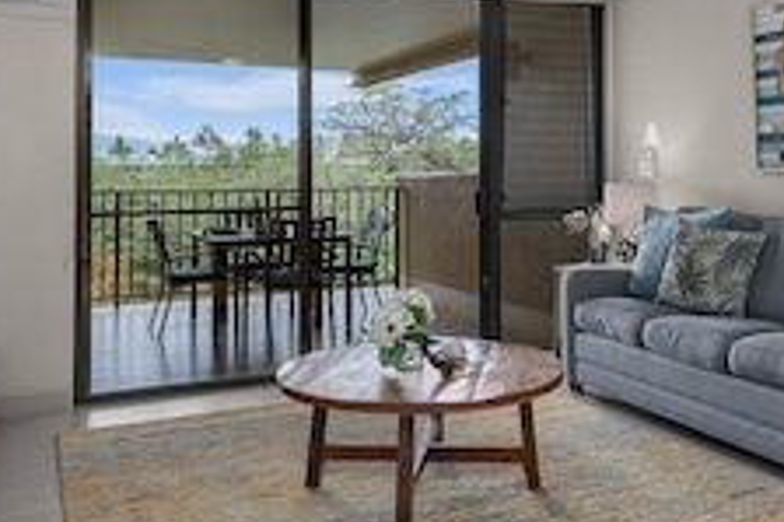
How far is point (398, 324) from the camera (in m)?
3.436
